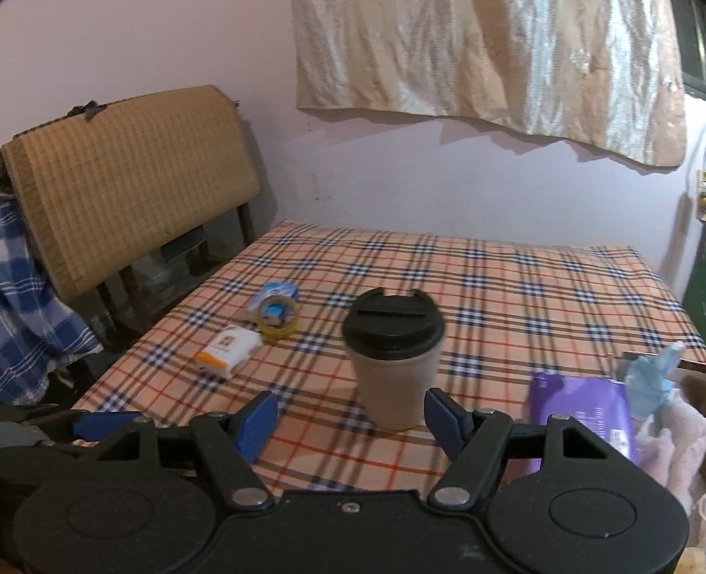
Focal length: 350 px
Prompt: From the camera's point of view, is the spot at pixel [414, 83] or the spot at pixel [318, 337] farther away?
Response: spot at pixel [414, 83]

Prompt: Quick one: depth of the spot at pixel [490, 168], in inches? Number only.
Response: 37.1

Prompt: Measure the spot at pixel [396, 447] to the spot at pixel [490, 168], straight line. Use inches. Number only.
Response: 35.7

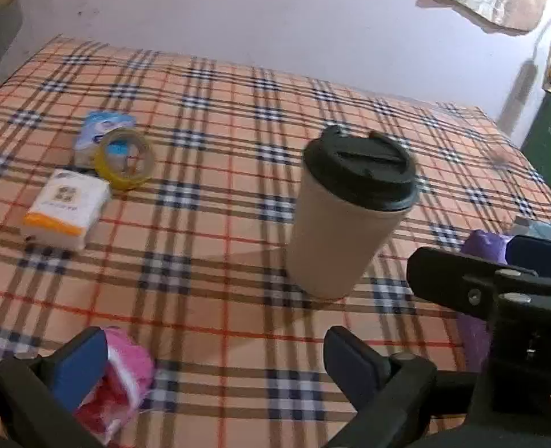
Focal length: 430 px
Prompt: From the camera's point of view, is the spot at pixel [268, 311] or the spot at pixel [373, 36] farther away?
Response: spot at pixel [373, 36]

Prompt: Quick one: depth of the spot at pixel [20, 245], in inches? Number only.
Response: 11.5

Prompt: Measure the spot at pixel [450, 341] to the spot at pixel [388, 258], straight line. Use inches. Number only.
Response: 3.9

